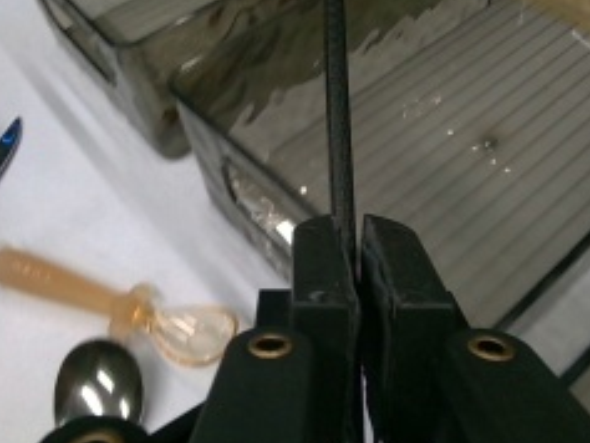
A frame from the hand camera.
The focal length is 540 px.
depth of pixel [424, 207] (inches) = 10.3
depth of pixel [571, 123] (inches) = 11.2
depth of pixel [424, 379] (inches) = 2.9
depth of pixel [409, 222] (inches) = 10.1
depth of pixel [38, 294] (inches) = 9.5
